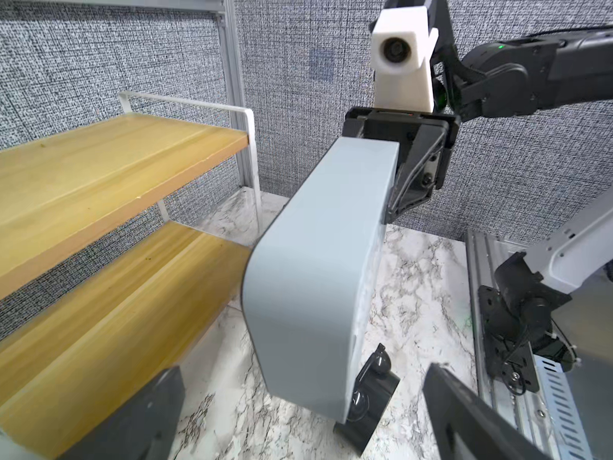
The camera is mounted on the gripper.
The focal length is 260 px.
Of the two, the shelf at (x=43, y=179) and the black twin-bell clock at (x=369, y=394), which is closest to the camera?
The shelf.

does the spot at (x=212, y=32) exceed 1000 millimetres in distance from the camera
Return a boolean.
False

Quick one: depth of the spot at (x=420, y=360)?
About 446 millimetres.

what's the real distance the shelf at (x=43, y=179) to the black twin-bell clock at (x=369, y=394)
About 371 millimetres.

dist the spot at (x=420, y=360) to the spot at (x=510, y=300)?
About 169 millimetres.

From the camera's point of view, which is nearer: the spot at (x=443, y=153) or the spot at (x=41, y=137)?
The spot at (x=443, y=153).

